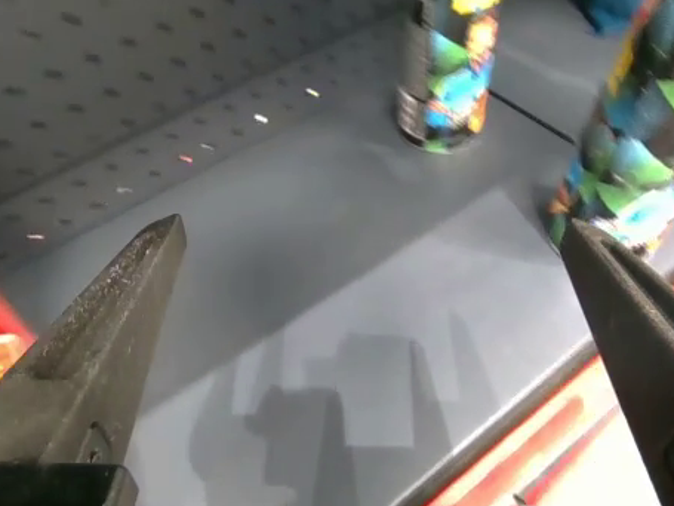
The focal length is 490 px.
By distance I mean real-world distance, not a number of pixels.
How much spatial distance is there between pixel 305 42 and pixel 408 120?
0.334 feet

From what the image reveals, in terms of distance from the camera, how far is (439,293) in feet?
1.039

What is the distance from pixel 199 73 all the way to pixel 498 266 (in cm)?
24.7

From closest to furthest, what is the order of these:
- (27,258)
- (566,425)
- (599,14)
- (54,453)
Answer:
(54,453) → (566,425) → (27,258) → (599,14)

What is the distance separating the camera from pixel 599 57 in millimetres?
472

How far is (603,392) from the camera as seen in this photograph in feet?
0.944

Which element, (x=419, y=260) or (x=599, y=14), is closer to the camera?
(x=419, y=260)

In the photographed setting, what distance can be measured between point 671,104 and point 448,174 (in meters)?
0.173

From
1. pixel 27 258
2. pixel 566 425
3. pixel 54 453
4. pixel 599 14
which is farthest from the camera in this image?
pixel 599 14

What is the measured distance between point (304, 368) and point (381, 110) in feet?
0.811

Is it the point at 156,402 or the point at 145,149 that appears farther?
the point at 145,149

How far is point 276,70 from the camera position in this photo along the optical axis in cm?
39.1

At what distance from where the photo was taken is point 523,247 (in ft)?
1.101

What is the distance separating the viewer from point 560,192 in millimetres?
316

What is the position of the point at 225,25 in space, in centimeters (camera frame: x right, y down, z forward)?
(-7.7, -15.7, 34.5)

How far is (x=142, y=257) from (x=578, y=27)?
54.2cm

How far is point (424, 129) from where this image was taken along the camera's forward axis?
0.376 m

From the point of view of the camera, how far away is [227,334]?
30.7 centimetres

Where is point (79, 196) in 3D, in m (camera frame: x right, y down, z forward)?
(-0.185, -0.040, 0.354)

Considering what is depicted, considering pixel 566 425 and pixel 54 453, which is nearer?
pixel 54 453

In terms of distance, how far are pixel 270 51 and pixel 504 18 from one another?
0.919ft

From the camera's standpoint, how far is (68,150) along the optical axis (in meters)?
0.331

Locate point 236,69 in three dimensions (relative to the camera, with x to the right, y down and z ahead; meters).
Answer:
(-0.075, -0.136, 0.370)
